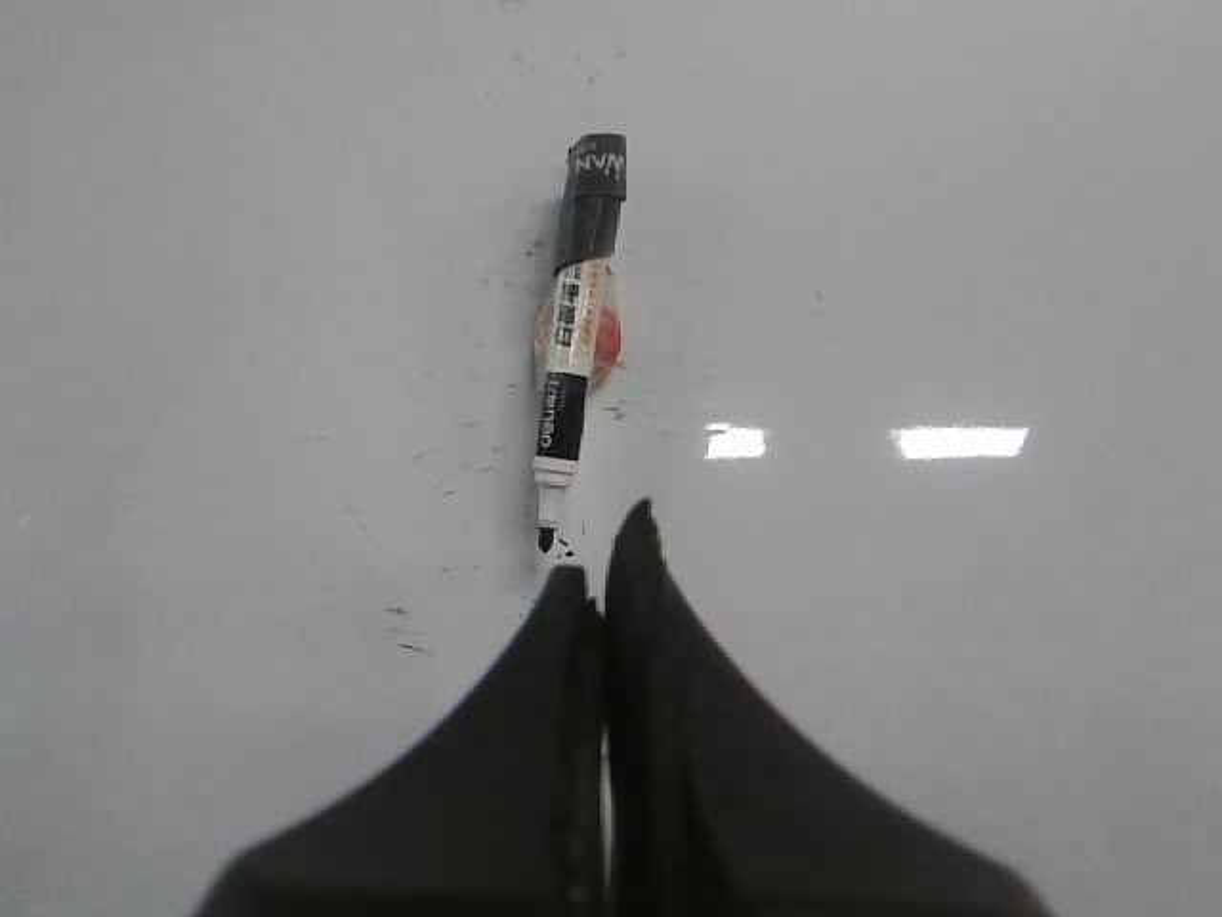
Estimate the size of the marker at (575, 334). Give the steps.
Actual size ≈ 13.7 cm
Edge pixels: (547, 550), (602, 135)
Apparent size = √((602 − 547)² + (550 − 135)²) = 419 px
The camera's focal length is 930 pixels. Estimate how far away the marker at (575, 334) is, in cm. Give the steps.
Depth = focal length × actual size / apparent size = 930 × 13.7 / 419 = 30.4 cm
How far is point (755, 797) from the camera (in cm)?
6.9
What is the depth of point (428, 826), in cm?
6.4
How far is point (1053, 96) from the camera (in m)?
0.344
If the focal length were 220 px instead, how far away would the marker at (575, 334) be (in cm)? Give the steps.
Depth = focal length × actual size / apparent size = 220 × 13.7 / 419 = 7.2 cm
